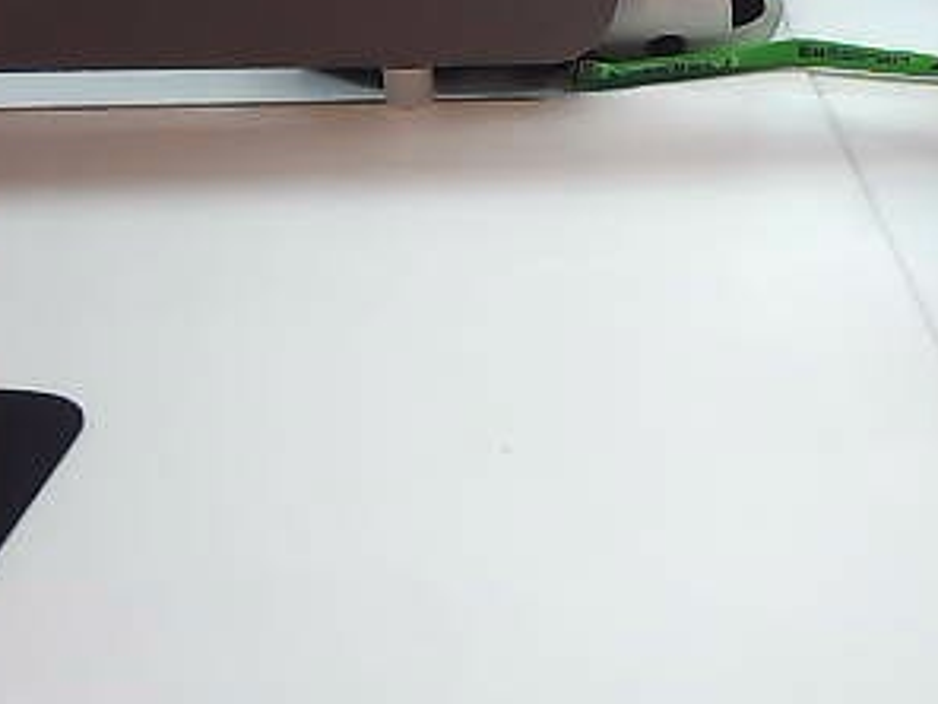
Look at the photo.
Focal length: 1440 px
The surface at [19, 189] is 0 cm above the table.
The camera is 23 cm above the table.
